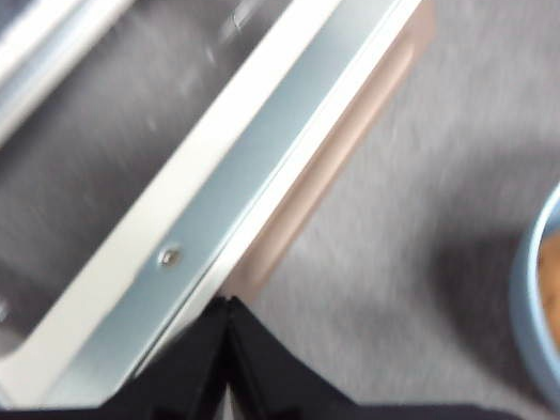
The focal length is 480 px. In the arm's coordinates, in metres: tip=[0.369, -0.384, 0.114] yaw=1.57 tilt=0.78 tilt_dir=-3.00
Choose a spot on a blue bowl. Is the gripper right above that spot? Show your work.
Blue bowl: pixel (540, 351)
Where the gripper would land: (260, 372)
Offset right in the picture ≈ 0.109 m
Offset up in the picture ≈ 0.004 m
Picture right, in the arm's axes = (cos(yaw), sin(yaw)) = (cos(1.57), sin(1.57)) = (0.001, 1.000)
Picture up, in the arm's axes = (-sin(yaw), cos(yaw)) = (-1.000, 0.001)
Move = offset right × picture right + offset up × picture up = 0.109 × (0.001, 1.000) + 0.004 × (-1.000, 0.001) = (-0.004, 0.109) m
Goal = tip + move = (0.369, -0.384) + (-0.004, 0.109) = (0.365, -0.275) m
Length of the move = √((-0.004)² + 0.109²) = 0.109 m
Lined up (within 0.02 m)? 0.109 ≥ 0.02, so no
